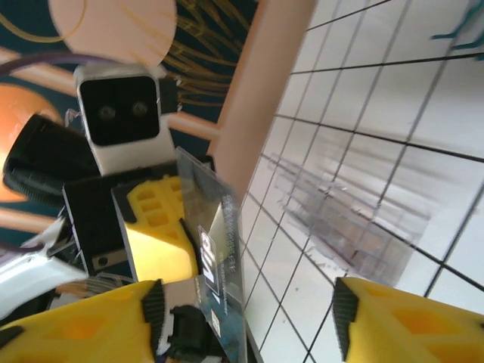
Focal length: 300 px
- To reach the card at 219,249, how far do I go left or right, up or down, forward or back? Answer in metres. Digits only. Count right and up and forward as positive.
= [-0.010, +0.004, +0.017]
